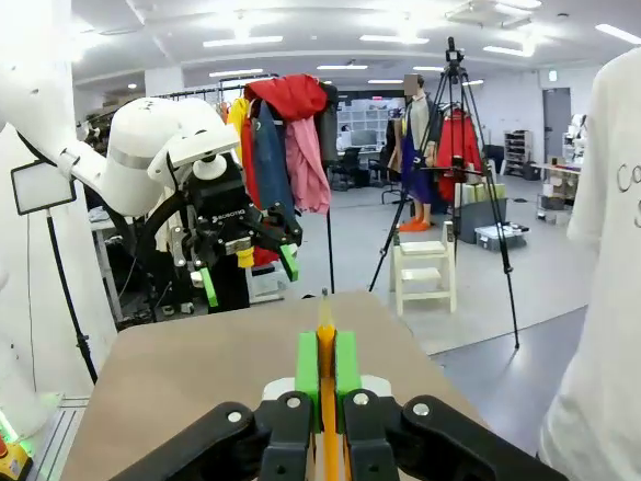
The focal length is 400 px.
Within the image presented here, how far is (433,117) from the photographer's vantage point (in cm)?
374.9

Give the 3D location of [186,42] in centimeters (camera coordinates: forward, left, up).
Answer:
(452.8, 173.0, 257.4)

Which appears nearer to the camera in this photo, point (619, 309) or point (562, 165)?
point (619, 309)

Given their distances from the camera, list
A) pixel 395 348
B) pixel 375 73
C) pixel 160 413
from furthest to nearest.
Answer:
pixel 375 73 > pixel 395 348 > pixel 160 413

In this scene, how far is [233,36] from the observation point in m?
4.614

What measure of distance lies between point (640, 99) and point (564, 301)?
2822 mm

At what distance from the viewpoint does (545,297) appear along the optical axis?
9.008 feet

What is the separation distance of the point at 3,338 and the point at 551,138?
729.2 centimetres

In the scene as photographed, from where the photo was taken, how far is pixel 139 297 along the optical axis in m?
3.243

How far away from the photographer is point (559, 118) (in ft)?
19.003

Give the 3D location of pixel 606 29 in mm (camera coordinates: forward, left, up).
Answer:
(3952, -3989, 2967)

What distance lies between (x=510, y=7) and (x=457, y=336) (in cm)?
402.3

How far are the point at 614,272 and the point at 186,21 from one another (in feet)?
15.459

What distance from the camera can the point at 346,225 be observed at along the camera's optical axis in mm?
4949

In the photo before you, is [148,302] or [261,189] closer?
[261,189]

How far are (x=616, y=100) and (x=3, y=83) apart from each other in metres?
0.874

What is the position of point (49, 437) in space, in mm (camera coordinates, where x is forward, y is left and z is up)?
(639, 582, -422)

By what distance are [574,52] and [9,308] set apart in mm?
7412

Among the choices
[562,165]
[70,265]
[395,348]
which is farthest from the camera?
[562,165]

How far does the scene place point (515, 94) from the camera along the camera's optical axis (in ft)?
19.775

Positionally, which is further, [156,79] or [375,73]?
[375,73]

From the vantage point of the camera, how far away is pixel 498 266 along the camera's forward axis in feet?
11.376

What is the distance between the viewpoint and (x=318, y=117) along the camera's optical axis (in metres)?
1.956
